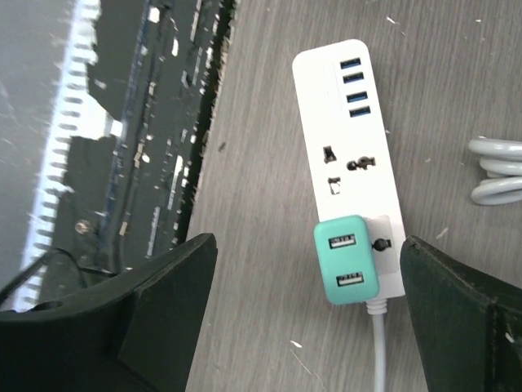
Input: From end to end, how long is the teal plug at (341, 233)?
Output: ~4.0 centimeters
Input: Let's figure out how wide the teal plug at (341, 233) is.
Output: ~2.5 centimeters
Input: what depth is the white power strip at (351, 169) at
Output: ~21.3 centimeters
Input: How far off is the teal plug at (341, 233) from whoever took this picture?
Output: ~16.5 centimeters
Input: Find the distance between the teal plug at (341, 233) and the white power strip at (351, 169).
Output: ~5.9 centimeters
